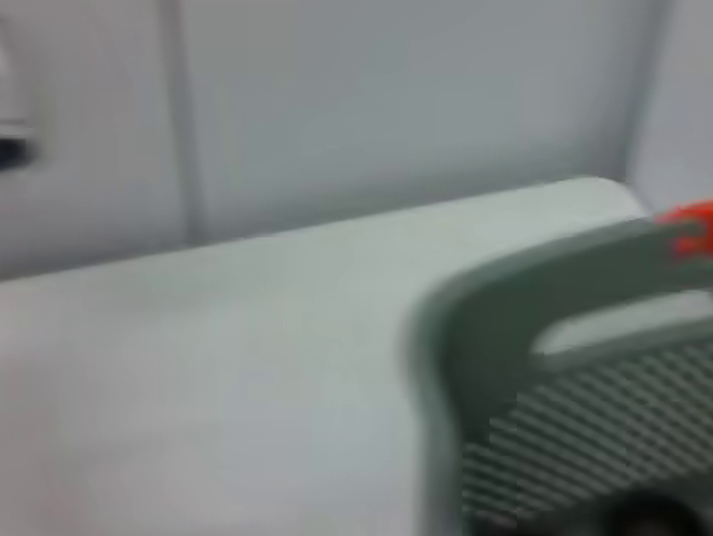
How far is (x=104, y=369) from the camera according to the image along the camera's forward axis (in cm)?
59.3

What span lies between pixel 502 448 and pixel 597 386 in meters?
0.048

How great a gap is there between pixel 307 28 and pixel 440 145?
132 mm

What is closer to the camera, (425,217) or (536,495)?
(536,495)

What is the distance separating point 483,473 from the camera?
439 mm

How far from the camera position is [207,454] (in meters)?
0.546

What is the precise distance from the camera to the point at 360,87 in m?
0.636

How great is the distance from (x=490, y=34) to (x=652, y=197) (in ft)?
0.604

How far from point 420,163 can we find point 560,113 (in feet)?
0.329

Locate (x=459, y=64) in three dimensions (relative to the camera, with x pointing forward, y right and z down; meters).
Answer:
(0.641, 0.064, -0.127)

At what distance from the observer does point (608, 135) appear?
2.358ft

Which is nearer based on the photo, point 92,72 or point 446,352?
point 446,352

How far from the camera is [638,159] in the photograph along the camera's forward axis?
2.410ft

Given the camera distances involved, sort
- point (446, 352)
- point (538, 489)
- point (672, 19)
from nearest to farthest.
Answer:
1. point (446, 352)
2. point (538, 489)
3. point (672, 19)

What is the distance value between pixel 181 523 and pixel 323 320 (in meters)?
0.154

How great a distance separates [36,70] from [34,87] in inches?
0.44

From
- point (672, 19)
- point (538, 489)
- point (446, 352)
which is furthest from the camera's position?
point (672, 19)

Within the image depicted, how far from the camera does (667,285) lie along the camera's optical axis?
40.2 cm

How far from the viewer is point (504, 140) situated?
69.5 centimetres

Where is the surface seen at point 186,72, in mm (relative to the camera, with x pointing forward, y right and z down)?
(602, -97, -112)

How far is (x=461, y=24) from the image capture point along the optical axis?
24.43 inches

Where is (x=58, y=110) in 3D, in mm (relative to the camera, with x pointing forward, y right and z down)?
(600, -168, -89)

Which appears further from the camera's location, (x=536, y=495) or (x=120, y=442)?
(x=120, y=442)
